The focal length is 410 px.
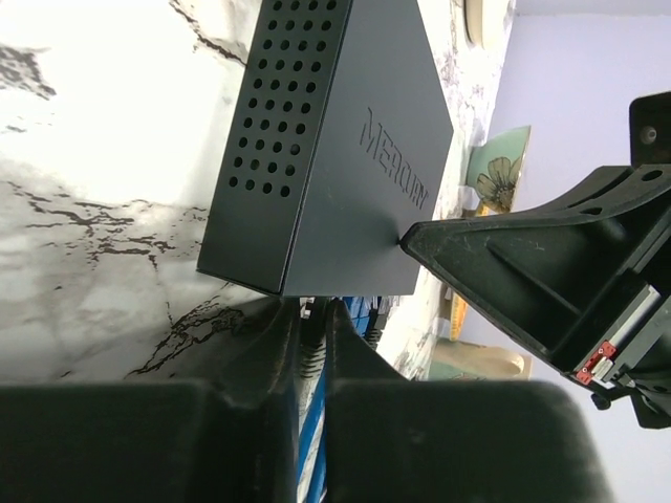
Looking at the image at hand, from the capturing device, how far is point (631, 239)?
0.174 metres

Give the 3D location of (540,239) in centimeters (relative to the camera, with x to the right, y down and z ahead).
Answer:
(8.8, -0.7, 17.8)

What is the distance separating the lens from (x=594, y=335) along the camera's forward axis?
167mm

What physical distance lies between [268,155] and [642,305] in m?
0.162

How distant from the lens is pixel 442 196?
0.399 m

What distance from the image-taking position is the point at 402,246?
17.6 centimetres

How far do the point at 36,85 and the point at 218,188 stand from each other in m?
0.044

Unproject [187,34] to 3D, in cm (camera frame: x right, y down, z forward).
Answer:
(-3.1, -4.6, 8.4)

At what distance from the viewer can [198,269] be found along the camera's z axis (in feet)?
0.333

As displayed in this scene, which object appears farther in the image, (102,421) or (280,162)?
(280,162)

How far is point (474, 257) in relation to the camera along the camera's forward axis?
17.6cm

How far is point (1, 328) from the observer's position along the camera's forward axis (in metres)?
0.064

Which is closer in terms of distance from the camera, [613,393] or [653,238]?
[653,238]

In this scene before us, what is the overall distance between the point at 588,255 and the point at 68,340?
194 mm

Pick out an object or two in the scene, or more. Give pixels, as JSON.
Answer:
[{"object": "plug", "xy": [307, 351]}]

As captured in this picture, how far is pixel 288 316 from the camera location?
4.74 inches

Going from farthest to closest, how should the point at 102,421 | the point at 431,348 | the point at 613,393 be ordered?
the point at 431,348 → the point at 613,393 → the point at 102,421

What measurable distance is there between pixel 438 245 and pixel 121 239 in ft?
0.415
